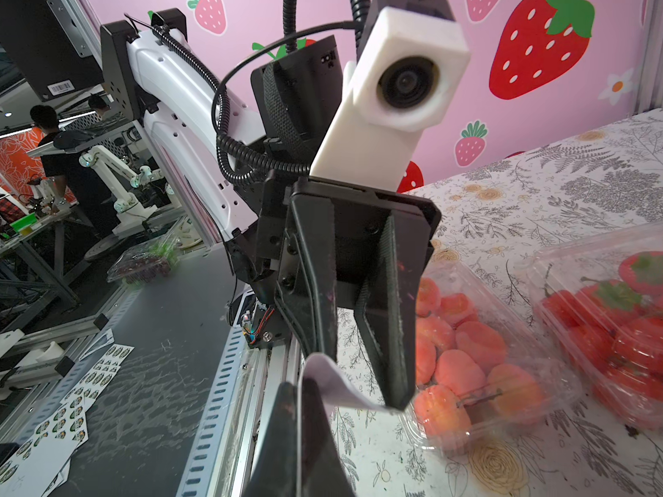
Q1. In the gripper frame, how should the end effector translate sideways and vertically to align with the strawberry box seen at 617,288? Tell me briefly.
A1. Go 0.282 metres to the right and 0.061 metres down.

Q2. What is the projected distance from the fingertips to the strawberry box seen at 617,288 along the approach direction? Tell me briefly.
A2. Something like 0.145 metres.

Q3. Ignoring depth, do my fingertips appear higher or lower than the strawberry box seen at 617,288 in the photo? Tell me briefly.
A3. The fingertips are lower in the photo.

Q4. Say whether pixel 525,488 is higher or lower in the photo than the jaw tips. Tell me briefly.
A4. In the photo, pixel 525,488 appears lower than the jaw tips.

